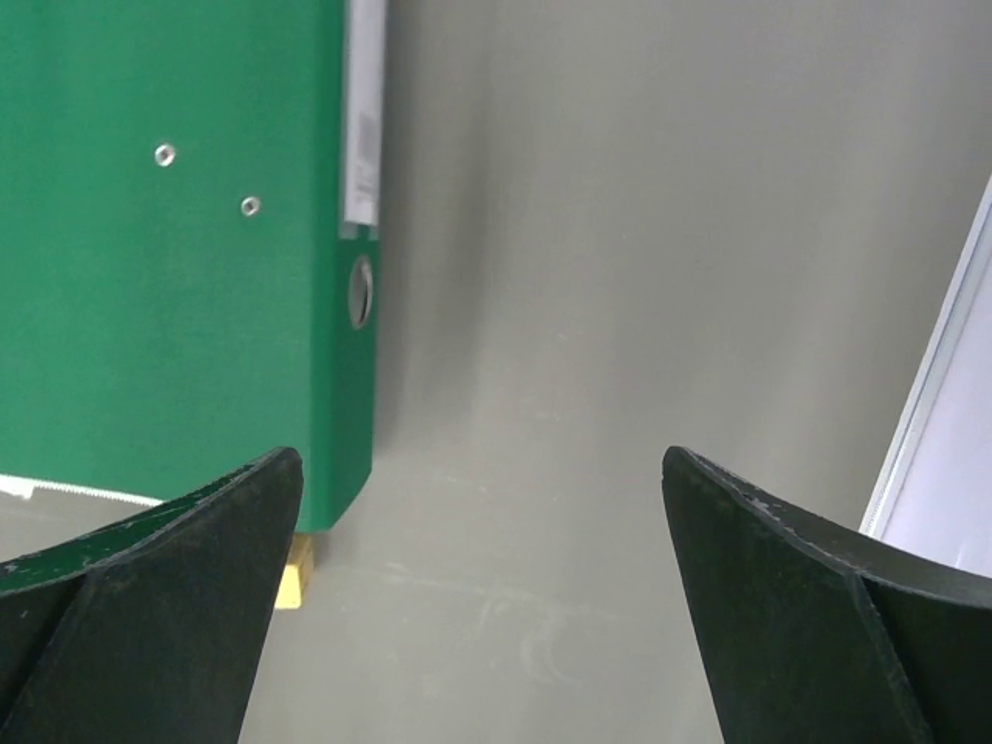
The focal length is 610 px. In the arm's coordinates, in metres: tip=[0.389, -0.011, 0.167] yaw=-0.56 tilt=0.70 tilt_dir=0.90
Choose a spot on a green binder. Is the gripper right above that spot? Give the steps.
Green binder: pixel (191, 140)
Going straight down, the gripper lands at: (455, 365)
Gap right in the picture ≈ -0.090 m
Gap up in the picture ≈ 0.087 m
Picture right, in the arm's axes = (cos(yaw), sin(yaw)) = (cos(-0.56), sin(-0.56)) = (0.847, -0.531)
Picture up, in the arm's axes = (-sin(yaw), cos(yaw)) = (0.531, 0.847)
Move = gap right × picture right + gap up × picture up = -0.090 × (0.847, -0.531) + 0.087 × (0.531, 0.847) = (-0.030, 0.121) m
Goal = tip + move = (0.389, -0.011) + (-0.030, 0.121) = (0.359, 0.110) m
Length of the move = √((-0.030)² + 0.121²) = 0.125 m
Lined up (within 0.02 m)? 0.125 ≥ 0.02, so no
